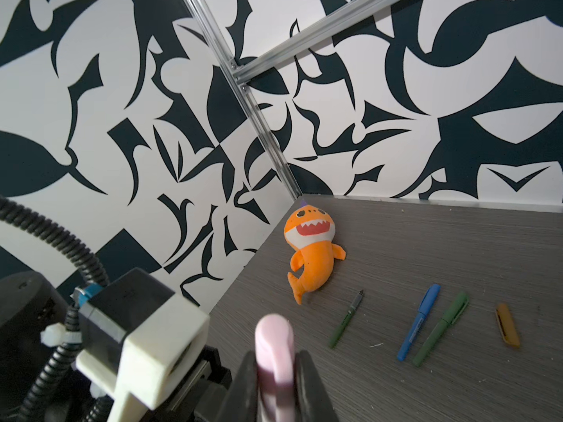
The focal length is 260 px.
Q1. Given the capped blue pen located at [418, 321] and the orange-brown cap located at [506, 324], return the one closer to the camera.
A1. orange-brown cap

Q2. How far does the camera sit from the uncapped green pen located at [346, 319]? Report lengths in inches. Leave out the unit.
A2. 19.4

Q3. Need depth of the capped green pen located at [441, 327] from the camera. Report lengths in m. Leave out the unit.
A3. 0.406

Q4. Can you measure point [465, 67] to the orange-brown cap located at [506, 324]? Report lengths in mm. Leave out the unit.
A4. 380

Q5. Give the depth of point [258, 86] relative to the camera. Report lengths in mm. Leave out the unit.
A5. 753

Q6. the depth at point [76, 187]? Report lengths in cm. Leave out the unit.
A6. 55.0

